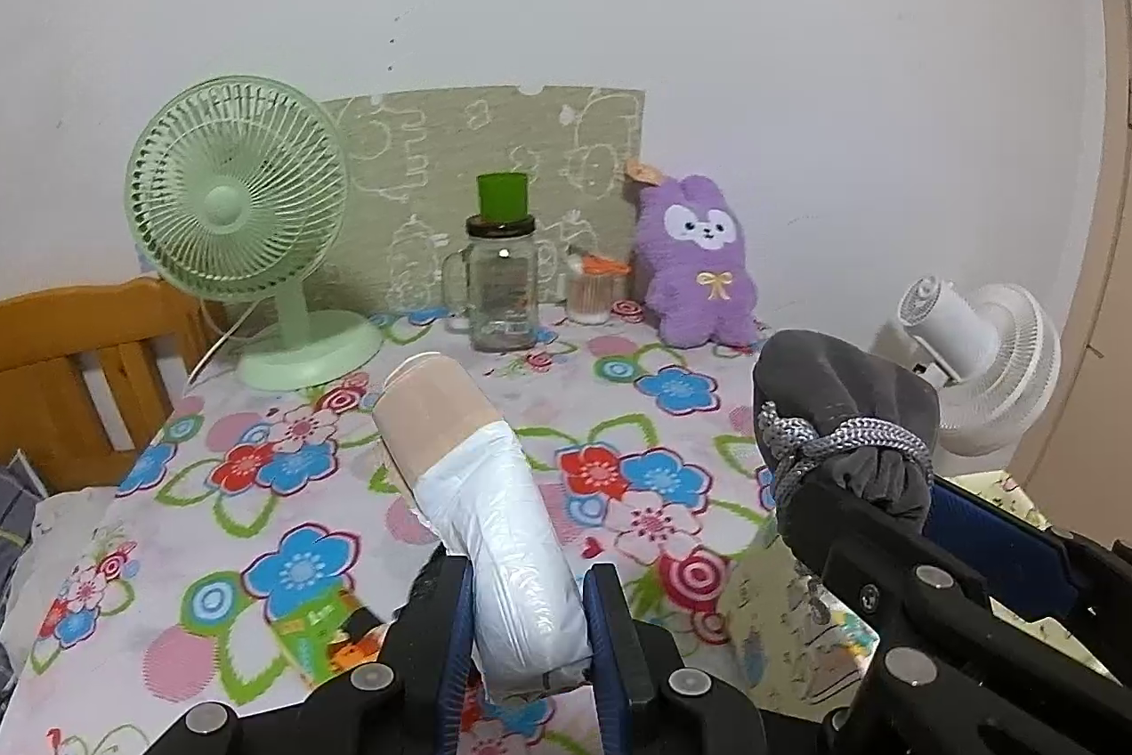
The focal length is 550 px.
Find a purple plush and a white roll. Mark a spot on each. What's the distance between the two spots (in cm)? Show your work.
Purple plush: pixel (697, 257), depth ≈ 57.4 cm
White roll: pixel (510, 569), depth ≈ 11.2 cm
Gap in the image plane ≈ 30.0 cm
Depth gap = 57.4 - 11.2 = 46.2 cm
Straight-line distance = √(gap in the image plane² + depth gap²) = √(30.0² + 46.2²) = 55.1 cm
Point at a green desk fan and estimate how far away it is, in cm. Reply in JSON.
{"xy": [243, 213], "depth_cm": 39.3}
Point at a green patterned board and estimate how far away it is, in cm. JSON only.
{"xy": [483, 150], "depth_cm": 59.7}
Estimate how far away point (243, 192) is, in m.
0.382
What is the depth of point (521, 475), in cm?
12.7
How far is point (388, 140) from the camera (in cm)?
57.6
